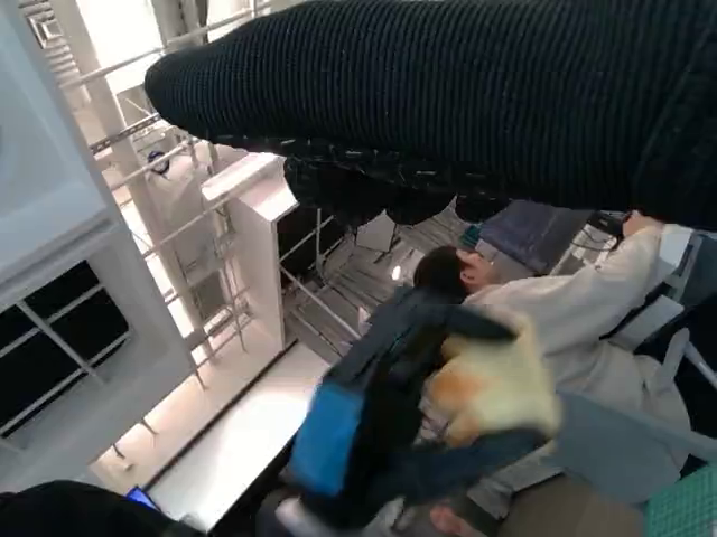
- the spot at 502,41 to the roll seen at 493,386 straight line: 16 centimeters
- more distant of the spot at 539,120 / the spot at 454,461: The spot at 454,461
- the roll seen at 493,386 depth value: 20 centimeters
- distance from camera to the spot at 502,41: 7 centimeters
